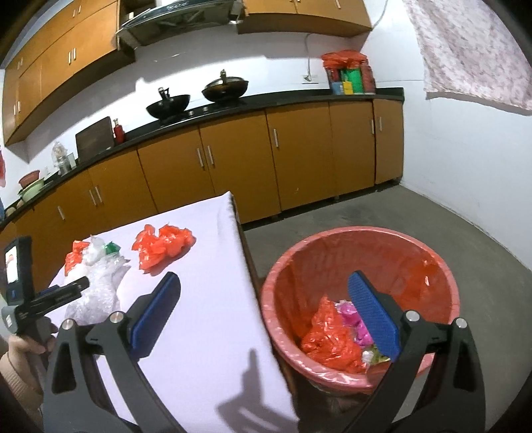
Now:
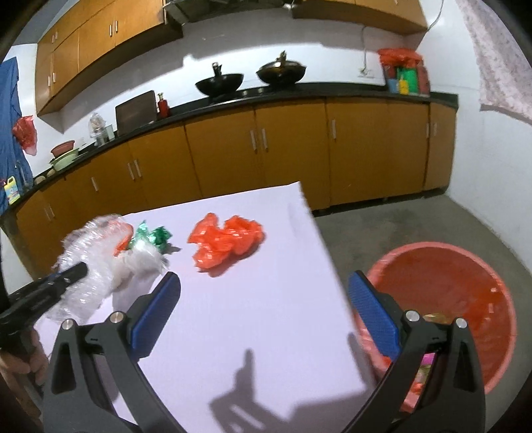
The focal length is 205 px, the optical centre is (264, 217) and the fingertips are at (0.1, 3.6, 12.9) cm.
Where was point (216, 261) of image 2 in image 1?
[153, 262]
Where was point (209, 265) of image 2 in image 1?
[148, 266]
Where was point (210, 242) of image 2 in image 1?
[147, 247]
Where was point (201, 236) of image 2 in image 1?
[140, 243]
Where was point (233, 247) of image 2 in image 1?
[166, 250]
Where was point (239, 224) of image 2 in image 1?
[169, 231]
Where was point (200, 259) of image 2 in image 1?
[141, 262]
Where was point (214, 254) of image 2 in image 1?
[151, 256]
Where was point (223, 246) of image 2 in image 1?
[157, 250]
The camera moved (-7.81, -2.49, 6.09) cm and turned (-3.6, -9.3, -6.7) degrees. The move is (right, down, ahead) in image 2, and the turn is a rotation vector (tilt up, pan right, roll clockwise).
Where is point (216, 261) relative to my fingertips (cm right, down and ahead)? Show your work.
Same point in image 1: (153, 262)
Lens distortion: too large to triangulate
Estimated depth ~ 27.8 cm
Right of the camera ~ -6.8 cm
Down from the camera ~ 6.1 cm
From the fingertips = (right, down, depth) - fingertips = (-6.8, 6.1, 27.8) - (0.1, 3.6, 12.9) = (-6.9, 2.5, 14.9) cm
Would the fingertips close on that exact spot? no
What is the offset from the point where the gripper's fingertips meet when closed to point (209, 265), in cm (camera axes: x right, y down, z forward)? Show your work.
Same point in image 1: (148, 266)
Lens distortion: too large to triangulate
Estimated depth ~ 27.5 cm
Right of the camera ~ -7.7 cm
Down from the camera ~ 6.7 cm
From the fingertips = (right, down, depth) - fingertips = (-7.7, 6.7, 27.5) - (0.1, 3.6, 12.9) = (-7.8, 3.1, 14.6) cm
Would the fingertips close on that exact spot? no
